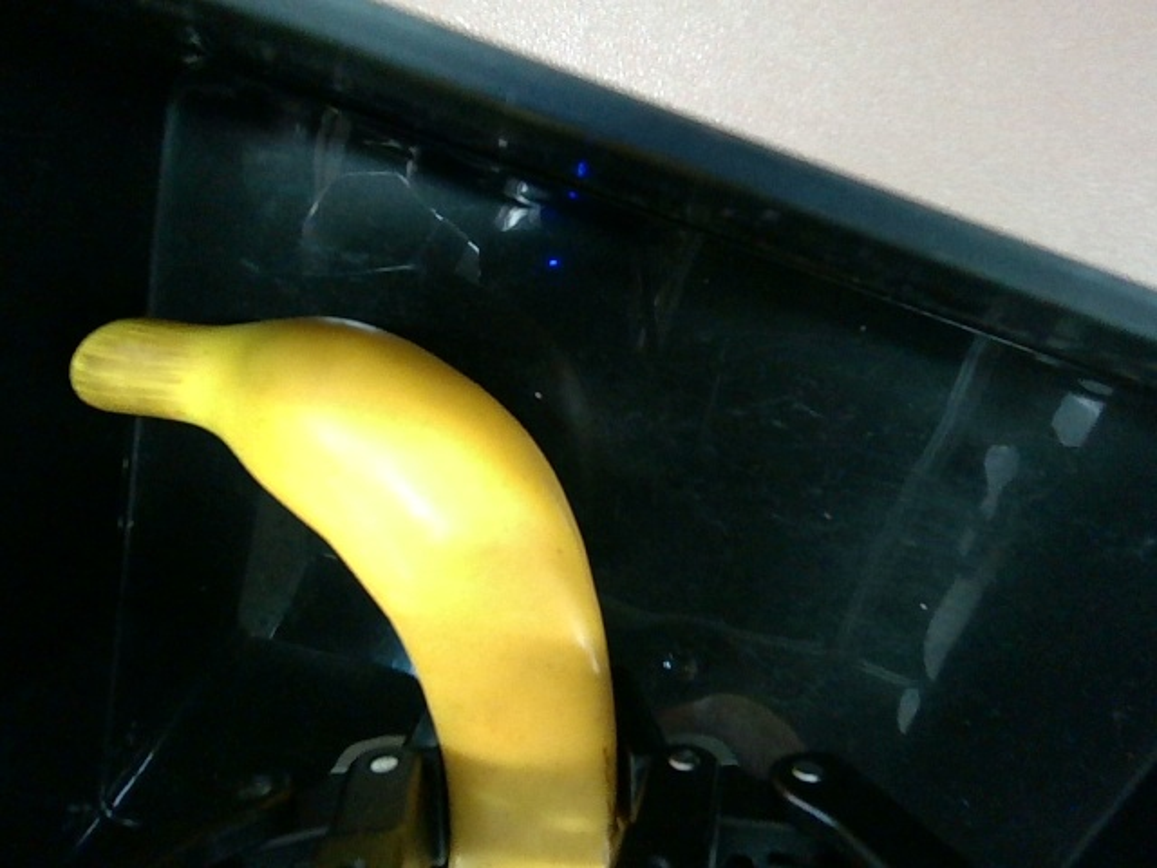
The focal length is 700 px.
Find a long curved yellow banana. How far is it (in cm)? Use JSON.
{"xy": [423, 483], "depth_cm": 11.2}
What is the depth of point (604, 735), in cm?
12.4
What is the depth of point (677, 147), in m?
0.115
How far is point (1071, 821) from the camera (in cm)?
21.8
